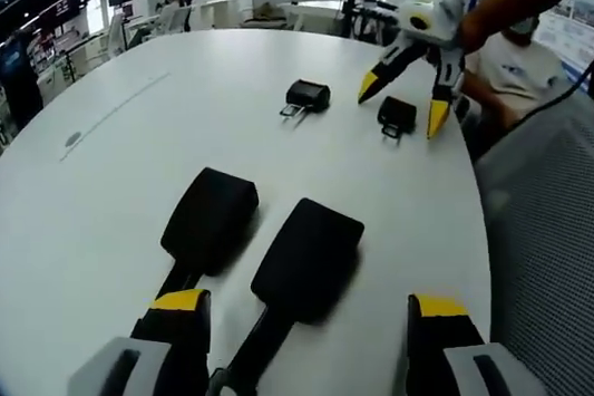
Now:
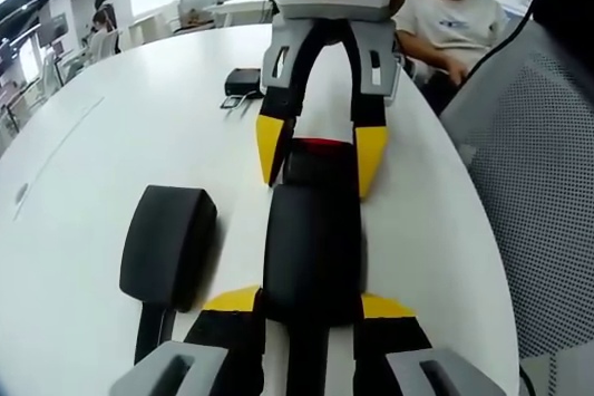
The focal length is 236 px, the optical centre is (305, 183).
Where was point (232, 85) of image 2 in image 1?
[293, 94]
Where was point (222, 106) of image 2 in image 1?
[281, 112]
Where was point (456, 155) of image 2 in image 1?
[481, 203]
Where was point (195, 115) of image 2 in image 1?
[255, 113]
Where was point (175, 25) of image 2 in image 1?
[248, 14]
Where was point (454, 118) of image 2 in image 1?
[488, 167]
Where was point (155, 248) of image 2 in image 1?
[201, 220]
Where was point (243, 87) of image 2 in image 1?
[303, 99]
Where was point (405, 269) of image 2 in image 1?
[402, 291]
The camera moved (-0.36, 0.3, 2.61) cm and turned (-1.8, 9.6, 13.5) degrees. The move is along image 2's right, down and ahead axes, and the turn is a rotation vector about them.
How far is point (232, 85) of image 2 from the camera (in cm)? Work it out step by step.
Match in image 1: (293, 94)
Lens distortion: too large to triangulate
Estimated depth ≈ 25.1 cm
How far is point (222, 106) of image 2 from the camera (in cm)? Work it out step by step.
Match in image 1: (281, 112)
Lens distortion: too large to triangulate
Estimated depth ≈ 24.6 cm
